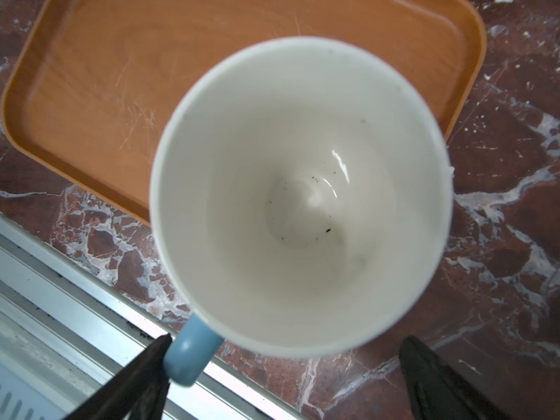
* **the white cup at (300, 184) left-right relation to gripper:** right
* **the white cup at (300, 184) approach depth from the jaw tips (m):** 0.085
